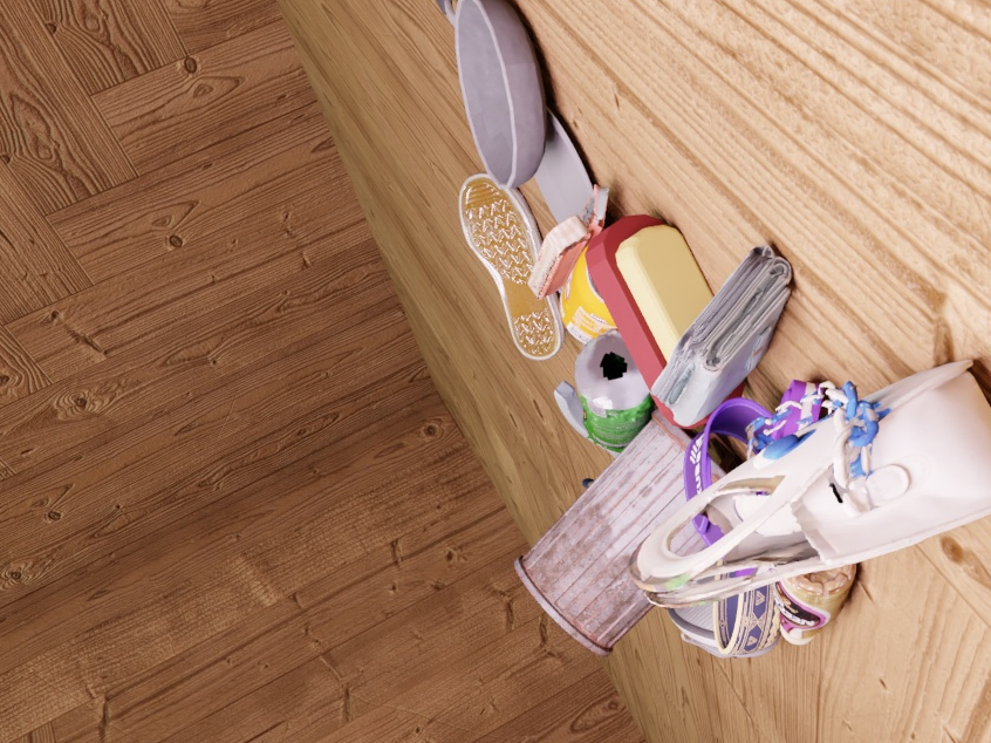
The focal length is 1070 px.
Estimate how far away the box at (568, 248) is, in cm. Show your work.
Opposite edges: (606, 186), (533, 294)
Real size parallel to the image plane ~ 11.8 cm
Size in pixels = sqrt((606 - 533)**2 + (294 - 186)**2) = 130 px
Distance = focal length * real size / size in pixels = 1070 * 11.8 / 130 = 97.1 cm
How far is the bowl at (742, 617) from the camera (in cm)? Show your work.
Opposite edges: (747, 590), (747, 656)
Real size parallel to the image plane ~ 6.2 cm
Size in pixels = 656 - 590 = 66 px
Distance = focal length * real size / size in pixels = 1070 * 6.2 / 66 = 100.5 cm
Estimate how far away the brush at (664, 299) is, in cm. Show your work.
Opposite edges: (592, 237), (663, 369)
Real size parallel to the image plane ~ 11.7 cm
Size in pixels = sqrt((663 - 592)**2 + (369 - 237)**2) = 150 px
Distance = focal length * real size / size in pixels = 1070 * 11.7 / 150 = 83.5 cm
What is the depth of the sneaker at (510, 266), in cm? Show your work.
Opposite edges: (473, 175), (557, 352)
Real size parallel to the image plane ~ 23.8 cm
Size in pixels = sqrt((557 - 473)**2 + (352 - 175)**2) = 196 px
Distance = focal length * real size / size in pixels = 1070 * 23.8 / 196 = 129.9 cm
